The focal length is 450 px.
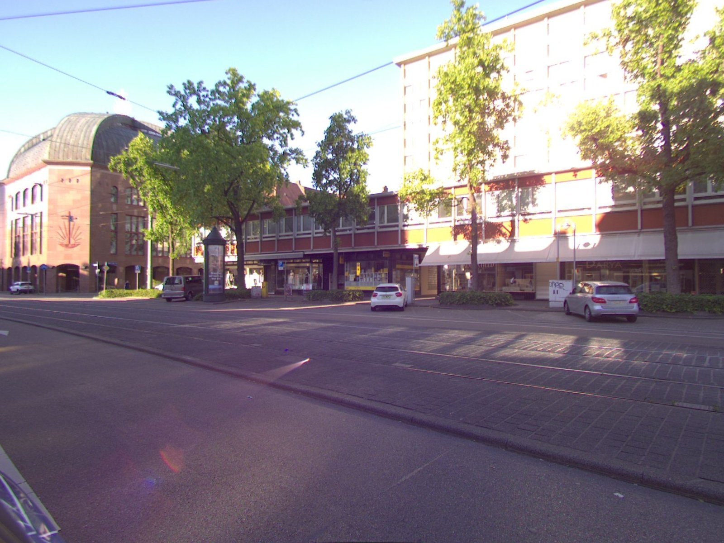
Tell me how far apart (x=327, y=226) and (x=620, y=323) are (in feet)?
71.4

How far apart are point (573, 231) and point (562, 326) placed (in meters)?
9.81

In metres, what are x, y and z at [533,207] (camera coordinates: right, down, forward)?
(10.75, -3.93, 28.06)

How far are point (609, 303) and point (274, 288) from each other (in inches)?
1406

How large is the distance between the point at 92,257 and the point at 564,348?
62.8 meters

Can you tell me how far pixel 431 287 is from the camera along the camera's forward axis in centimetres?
4241

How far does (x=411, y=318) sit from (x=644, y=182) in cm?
1313

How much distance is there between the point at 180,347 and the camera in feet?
30.0

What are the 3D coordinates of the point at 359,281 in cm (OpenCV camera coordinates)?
(-21, 80, 3871)

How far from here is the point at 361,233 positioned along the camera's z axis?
36.3m

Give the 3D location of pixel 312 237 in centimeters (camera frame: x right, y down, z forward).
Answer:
(-427, -285, 3927)

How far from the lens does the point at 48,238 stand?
188 feet

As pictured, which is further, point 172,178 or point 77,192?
point 77,192

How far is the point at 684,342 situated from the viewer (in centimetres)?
1038

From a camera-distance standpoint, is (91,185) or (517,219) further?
(91,185)

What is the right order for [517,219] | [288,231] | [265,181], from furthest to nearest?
[288,231] > [265,181] > [517,219]

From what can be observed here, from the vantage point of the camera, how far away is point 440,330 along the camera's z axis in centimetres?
1279

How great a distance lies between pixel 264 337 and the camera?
35.4ft

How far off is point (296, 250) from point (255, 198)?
6108 millimetres

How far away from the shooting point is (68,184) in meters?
57.8

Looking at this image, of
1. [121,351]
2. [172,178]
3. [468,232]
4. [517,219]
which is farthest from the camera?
[172,178]

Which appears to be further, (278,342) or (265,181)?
(265,181)

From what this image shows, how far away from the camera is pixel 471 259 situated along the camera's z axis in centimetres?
2939
